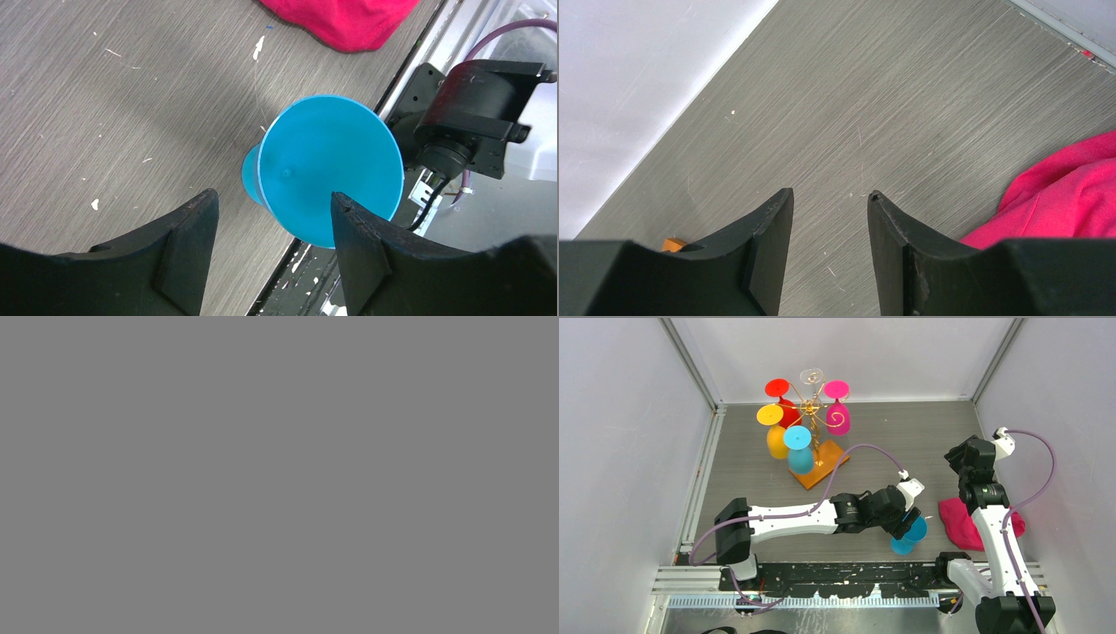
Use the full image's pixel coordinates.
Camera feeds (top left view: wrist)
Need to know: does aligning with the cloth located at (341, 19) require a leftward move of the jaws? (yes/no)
No.
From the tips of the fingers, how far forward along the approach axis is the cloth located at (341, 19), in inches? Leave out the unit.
9.1
